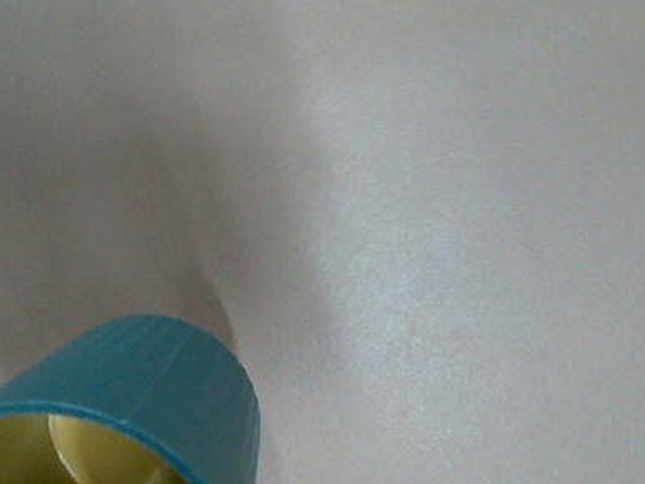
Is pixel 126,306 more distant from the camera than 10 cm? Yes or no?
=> Yes.
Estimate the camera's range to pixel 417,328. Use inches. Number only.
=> 9.8
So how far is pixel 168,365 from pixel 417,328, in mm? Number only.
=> 117
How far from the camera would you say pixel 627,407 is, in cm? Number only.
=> 25.6
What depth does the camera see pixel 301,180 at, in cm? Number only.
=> 23.9
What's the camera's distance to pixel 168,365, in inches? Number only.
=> 6.2
